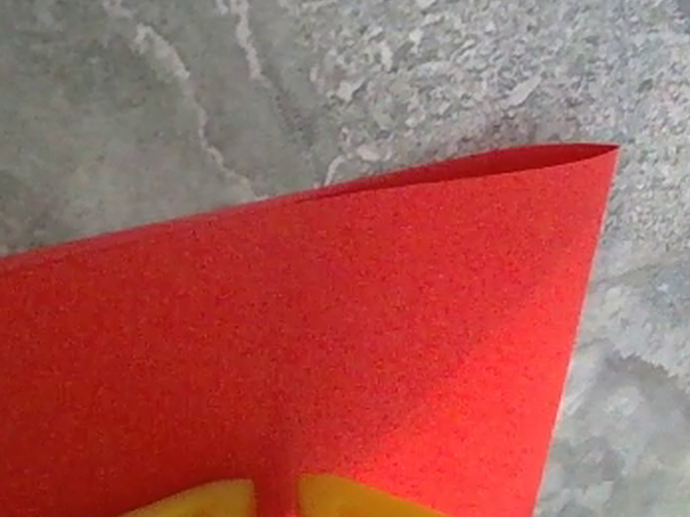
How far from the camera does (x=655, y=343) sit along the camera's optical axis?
0.158 m

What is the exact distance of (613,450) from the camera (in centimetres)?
16.4

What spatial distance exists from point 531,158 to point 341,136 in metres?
0.032

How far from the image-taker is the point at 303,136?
7.8cm

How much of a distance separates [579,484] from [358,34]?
4.48 inches

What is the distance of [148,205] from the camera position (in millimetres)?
69

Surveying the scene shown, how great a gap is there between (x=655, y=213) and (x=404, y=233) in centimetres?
6.5

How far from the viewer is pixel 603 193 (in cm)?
11.4

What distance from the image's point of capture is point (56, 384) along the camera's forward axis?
6.7cm

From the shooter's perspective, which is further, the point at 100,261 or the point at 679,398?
the point at 679,398

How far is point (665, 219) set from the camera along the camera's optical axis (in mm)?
140

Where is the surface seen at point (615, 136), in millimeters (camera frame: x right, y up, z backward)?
(39, 18, -118)

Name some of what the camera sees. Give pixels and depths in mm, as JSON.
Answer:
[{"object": "paper", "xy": [207, 323], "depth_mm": 76}]

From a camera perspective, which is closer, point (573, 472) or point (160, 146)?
point (160, 146)

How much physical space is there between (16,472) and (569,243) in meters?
0.078

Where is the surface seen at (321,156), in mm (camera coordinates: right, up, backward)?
(-3, 11, -81)

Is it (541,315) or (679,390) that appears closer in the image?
(541,315)

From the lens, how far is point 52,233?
63mm
